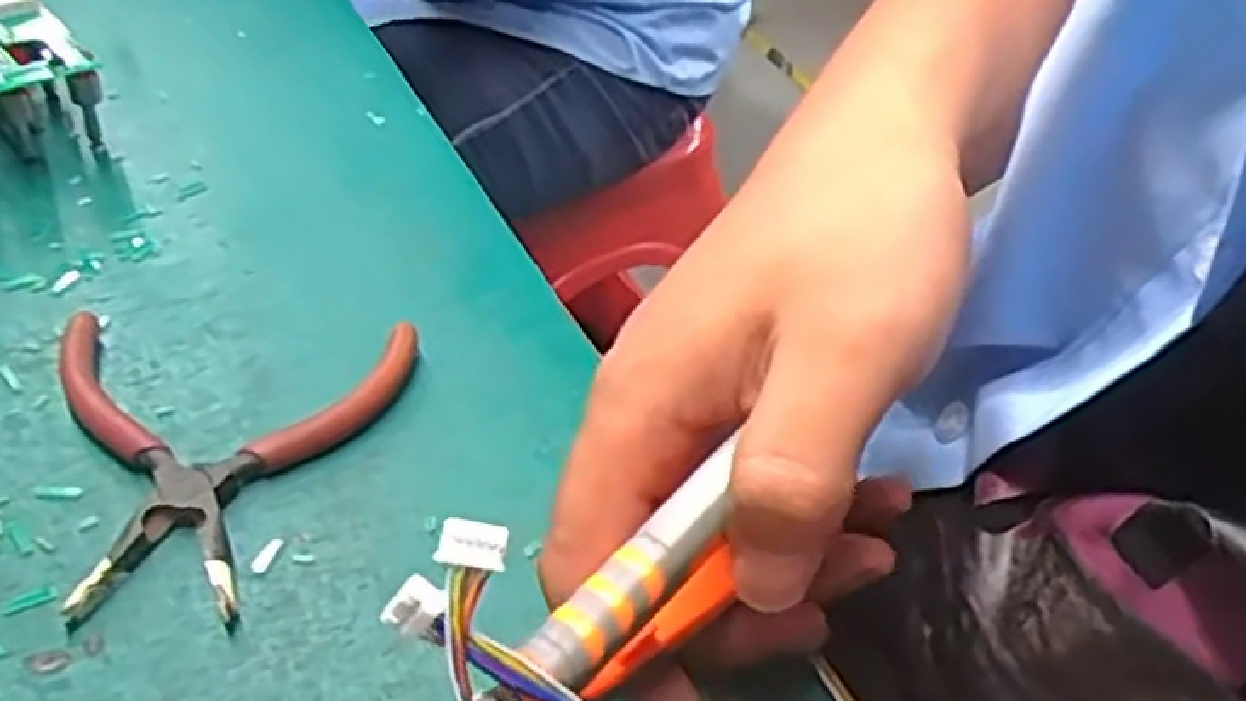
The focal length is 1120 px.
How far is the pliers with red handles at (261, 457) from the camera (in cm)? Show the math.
Opposite edges: (59, 364), (416, 364)
Real size ≈ 10.0 cm
Apparent size = 416 - 59 = 357 px
Distance = focal length × real size / apparent size = 1120 × 10.0 / 357 = 31.4 cm
